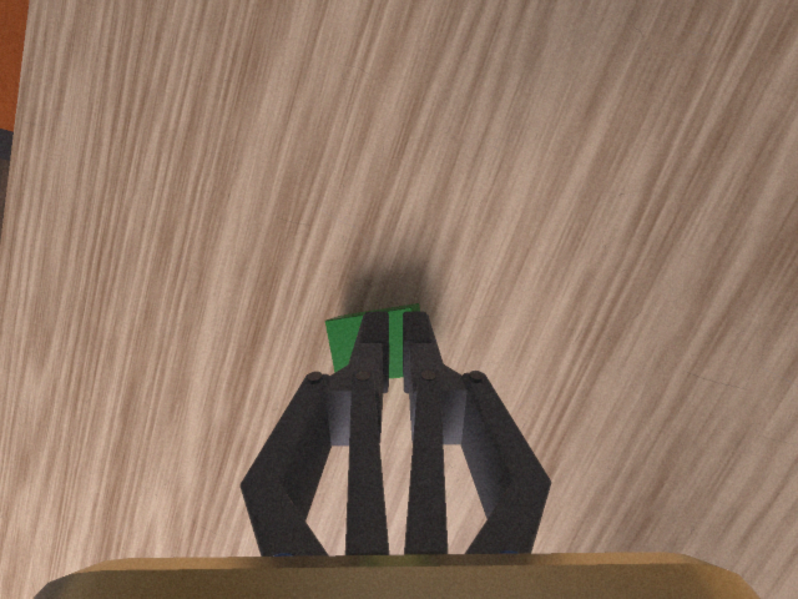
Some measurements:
In the wrist camera view, aligning the jaws with the spot at 751,80 takes a move of 204 millimetres right and 115 millimetres up.
The Euclidean distance from the gripper fingertips to the spot at 639,372 is 175 millimetres.
Relative to my fingers, the spot at 183,333 is on my left.
The remaining forward travel before the fingers are even with the spot at 183,333 is 139 millimetres.
